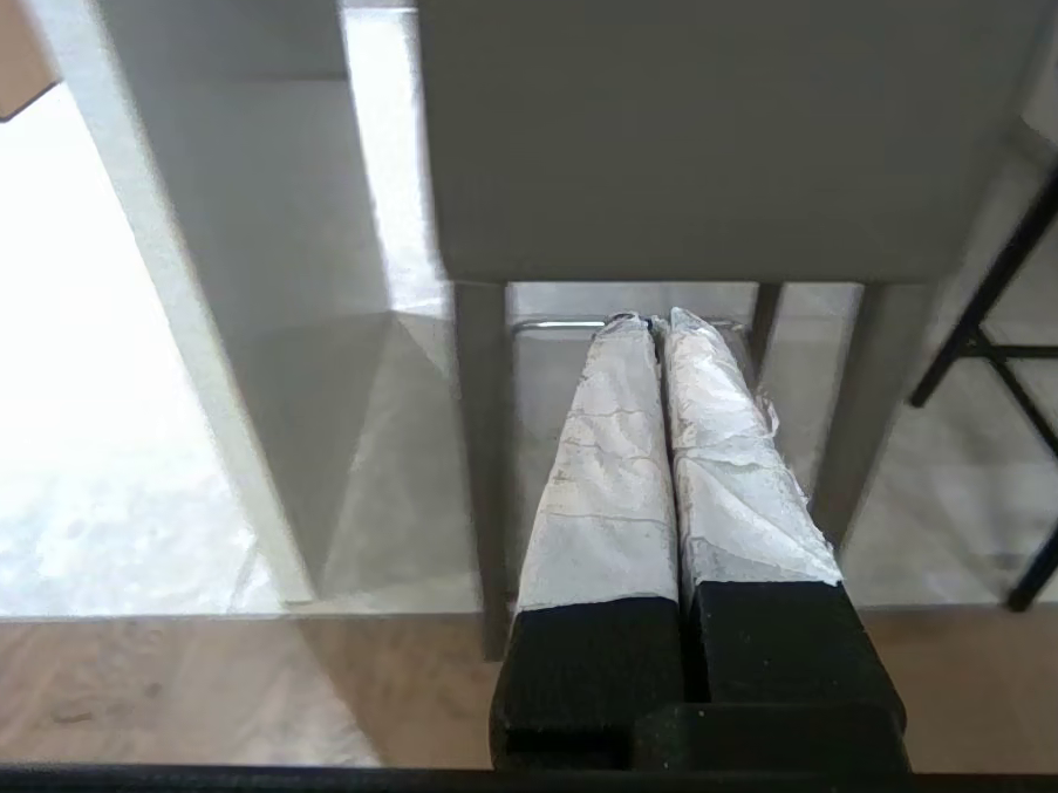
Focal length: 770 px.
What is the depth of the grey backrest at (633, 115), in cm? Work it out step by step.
Physical size: about 35.6 cm
Endpoints: (427, 115), (1011, 115)
Size in the image = 1011 - 427 = 584 px
Distance from the camera = focal length * physical size / size in the image = 770 * 35.6 / 584 = 46.9 cm
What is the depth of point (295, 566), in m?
0.871
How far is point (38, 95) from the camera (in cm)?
199.7
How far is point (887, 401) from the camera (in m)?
0.636
